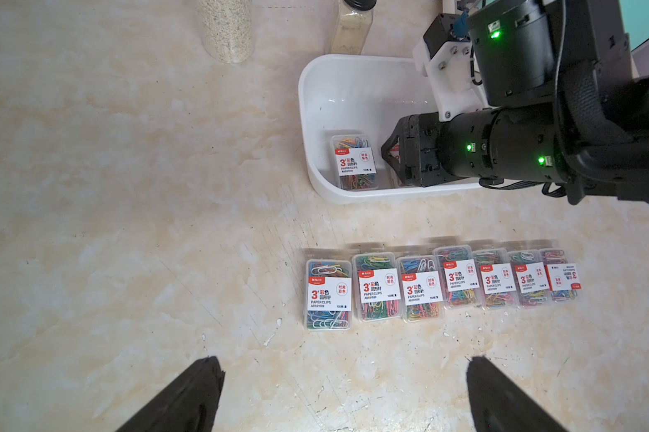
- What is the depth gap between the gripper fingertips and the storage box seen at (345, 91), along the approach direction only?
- Roughly 0.336 m
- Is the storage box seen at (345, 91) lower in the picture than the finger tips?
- No
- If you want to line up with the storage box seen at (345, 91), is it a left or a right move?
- Right
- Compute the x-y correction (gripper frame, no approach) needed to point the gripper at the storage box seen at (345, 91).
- Right: 0.012 m and up: 0.063 m
